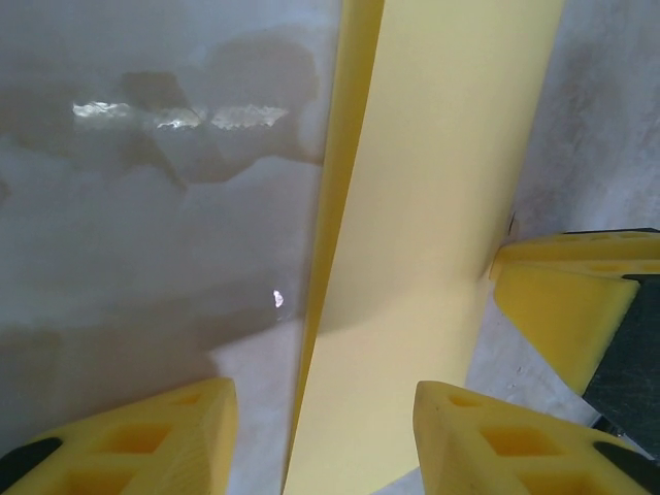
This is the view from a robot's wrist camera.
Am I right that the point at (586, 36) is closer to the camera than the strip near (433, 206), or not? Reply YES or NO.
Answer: NO
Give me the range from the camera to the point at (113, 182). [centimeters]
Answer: It's about 6.9 cm away.
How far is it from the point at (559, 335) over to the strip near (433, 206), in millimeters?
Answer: Close to 53 mm.
